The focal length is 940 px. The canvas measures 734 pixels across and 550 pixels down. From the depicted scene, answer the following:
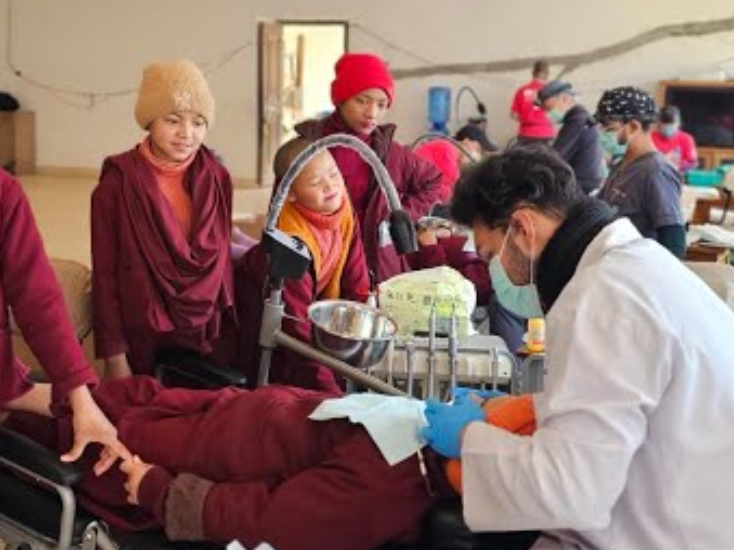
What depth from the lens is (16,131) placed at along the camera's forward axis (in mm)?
12435

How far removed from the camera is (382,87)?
3.61 meters

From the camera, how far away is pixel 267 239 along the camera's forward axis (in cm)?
201

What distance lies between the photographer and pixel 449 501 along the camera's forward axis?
5.40 ft

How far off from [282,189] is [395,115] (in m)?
9.57

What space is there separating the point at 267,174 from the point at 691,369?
1115 centimetres

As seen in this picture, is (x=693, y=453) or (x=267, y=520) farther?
(x=267, y=520)

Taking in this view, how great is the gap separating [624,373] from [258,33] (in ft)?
36.3

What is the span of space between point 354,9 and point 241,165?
2.50 meters

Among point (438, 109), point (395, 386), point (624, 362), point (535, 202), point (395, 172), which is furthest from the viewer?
point (438, 109)

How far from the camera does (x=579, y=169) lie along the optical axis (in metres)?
5.59

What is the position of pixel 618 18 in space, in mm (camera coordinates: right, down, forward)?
(2881, -2943, 10596)

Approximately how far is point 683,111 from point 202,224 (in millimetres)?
8850

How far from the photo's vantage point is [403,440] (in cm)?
161

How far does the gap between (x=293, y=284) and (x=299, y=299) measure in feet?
0.16

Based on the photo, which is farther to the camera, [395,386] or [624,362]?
[395,386]

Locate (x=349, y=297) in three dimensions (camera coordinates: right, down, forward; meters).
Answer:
(-0.05, 0.07, 2.83)

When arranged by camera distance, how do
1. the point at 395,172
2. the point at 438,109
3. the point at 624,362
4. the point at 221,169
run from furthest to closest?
the point at 438,109 > the point at 395,172 > the point at 221,169 > the point at 624,362

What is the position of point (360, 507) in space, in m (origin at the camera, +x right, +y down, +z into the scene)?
(-0.01, 0.39, 1.61)

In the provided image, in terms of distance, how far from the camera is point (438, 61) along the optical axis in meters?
11.2

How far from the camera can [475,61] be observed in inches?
438

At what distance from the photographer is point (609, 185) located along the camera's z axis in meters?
4.17

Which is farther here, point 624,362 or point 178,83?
point 178,83
